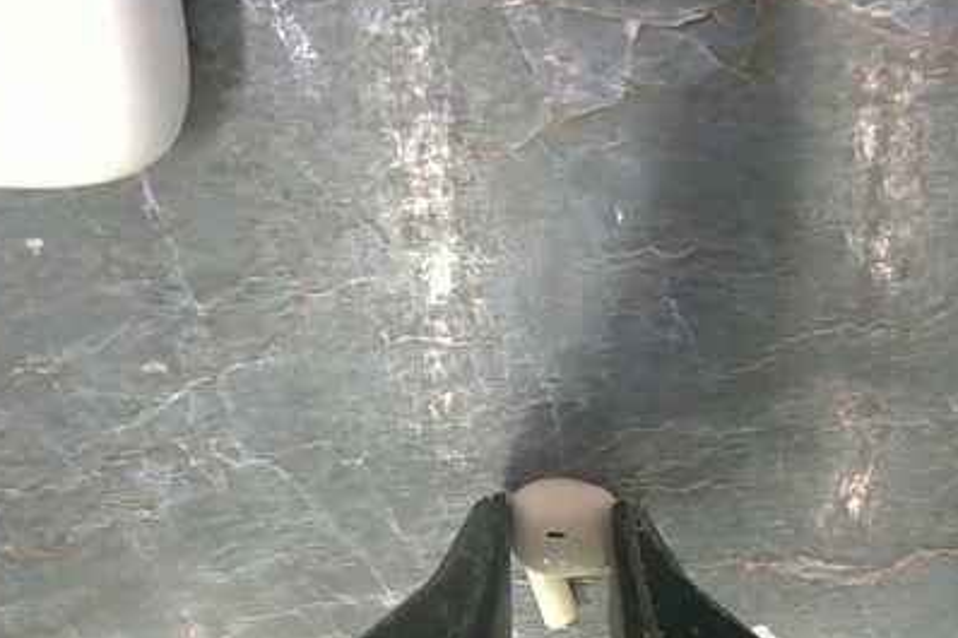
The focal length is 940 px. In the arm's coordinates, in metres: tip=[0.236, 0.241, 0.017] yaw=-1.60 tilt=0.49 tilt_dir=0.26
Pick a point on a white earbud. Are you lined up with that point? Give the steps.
White earbud: pixel (559, 514)
Going straight down, the gripper lands at: (566, 525)
Offset right in the picture ≈ -0.001 m
Offset up in the picture ≈ 0.003 m
Picture right, in the arm's axes = (cos(yaw), sin(yaw)) = (cos(-1.60), sin(-1.60)) = (-0.029, -1.000)
Picture up, in the arm's axes = (-sin(yaw), cos(yaw)) = (1.000, -0.029)
Move = offset right × picture right + offset up × picture up = -0.001 × (-0.029, -1.000) + 0.003 × (1.000, -0.029) = (0.003, 0.001) m
New position = tip + move = (0.236, 0.241) + (0.003, 0.001) = (0.239, 0.242) m
Distance to move = √(0.003² + 0.001²) = 0.003 m
Lined up (within 0.02 m)? 0.003 < 0.02, so yes
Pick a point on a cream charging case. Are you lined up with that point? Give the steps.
Cream charging case: pixel (1, 30)
Going straight down, the gripper lands at: (566, 525)
Offset right in the picture ≈ -0.065 m
Offset up in the picture ≈ 0.074 m
Picture right, in the arm's axes = (cos(yaw), sin(yaw)) = (cos(-1.60), sin(-1.60)) = (-0.029, -1.000)
Picture up, in the arm's axes = (-sin(yaw), cos(yaw)) = (1.000, -0.029)
Move = offset right × picture right + offset up × picture up = -0.065 × (-0.029, -1.000) + 0.074 × (1.000, -0.029) = (0.076, 0.063) m
New position = tip + move = (0.236, 0.241) + (0.076, 0.063) = (0.312, 0.304) m
Distance to move = √(0.076² + 0.063²) = 0.099 m
Lined up (within 0.02 m)? 0.099 ≥ 0.02, so no
